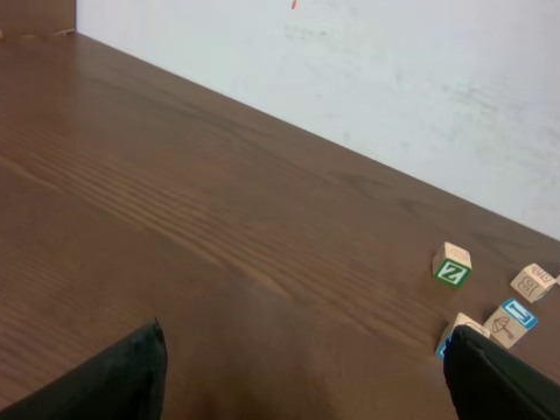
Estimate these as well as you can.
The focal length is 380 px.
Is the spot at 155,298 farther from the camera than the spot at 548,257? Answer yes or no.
no
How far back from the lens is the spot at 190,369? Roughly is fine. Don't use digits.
twenty-five centimetres
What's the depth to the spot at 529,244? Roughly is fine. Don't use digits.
fifty-two centimetres
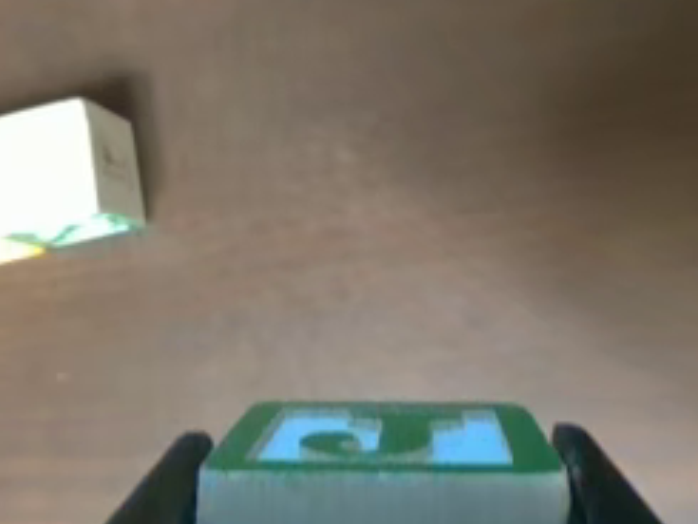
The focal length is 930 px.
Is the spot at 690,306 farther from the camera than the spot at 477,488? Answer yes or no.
yes
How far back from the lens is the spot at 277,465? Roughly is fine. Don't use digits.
eight centimetres
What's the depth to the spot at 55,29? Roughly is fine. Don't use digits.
twenty-seven centimetres
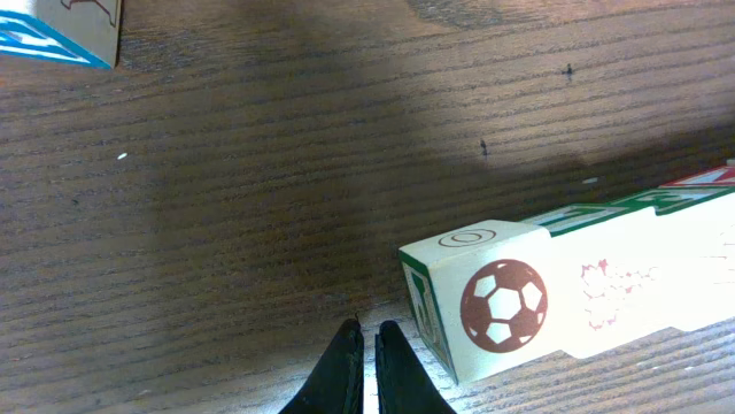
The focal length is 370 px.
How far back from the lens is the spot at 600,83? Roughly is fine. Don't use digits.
twelve centimetres
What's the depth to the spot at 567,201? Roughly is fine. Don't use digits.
twelve centimetres
